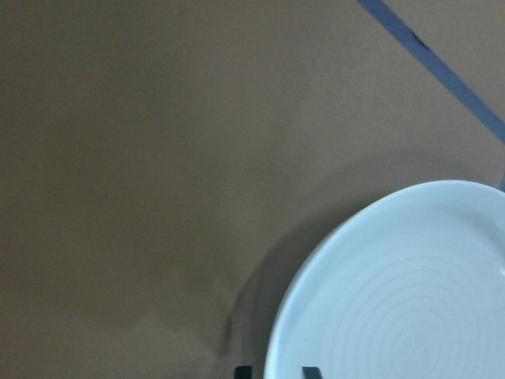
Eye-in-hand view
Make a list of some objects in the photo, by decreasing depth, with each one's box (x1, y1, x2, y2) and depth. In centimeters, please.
white plate: [264, 181, 505, 379]; 19.4 cm
blue tape: [357, 0, 505, 144]; 18.7 cm

